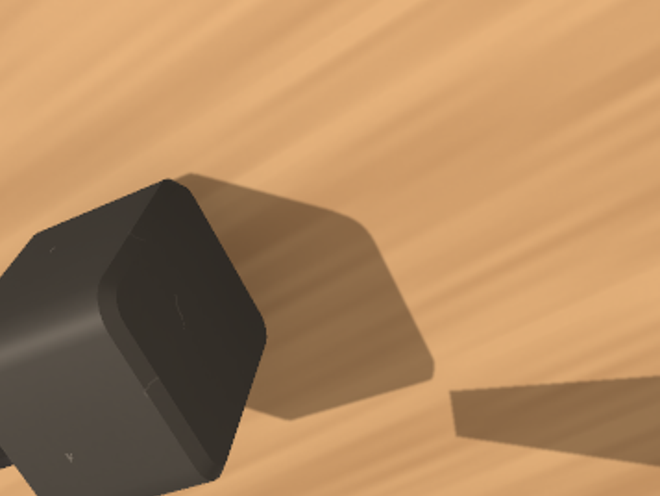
Based on this photo, what's the distance between the surface at (x=651, y=489) and the surface at (x=108, y=260)? Roughly is fine. -> 3 in.
Tell me whether the surface at (x=651, y=489) is closer to the camera than the charger near (x=106, y=358). Answer yes or no. -> No.
closest to cam between the surface at (x=128, y=245) and the surface at (x=317, y=293)? -> The surface at (x=128, y=245).
Could you estimate how far the surface at (x=156, y=126) is from the camera? Roughly is fine. -> 5 in.
From this vantage point, how far off is the surface at (x=219, y=411)? Roughly is fine. -> 5 in.
Calculate the distance from the surface at (x=317, y=293) to the surface at (x=219, y=411). Roughly is fine. -> 1 in.
Length of the straight line joining the surface at (x=496, y=23) and the charger near (x=106, y=358)? Roughly is fine. -> 2 in.
I'm checking: the surface at (x=108, y=260) further than 3 in from the camera? Answer yes or no. -> Yes.
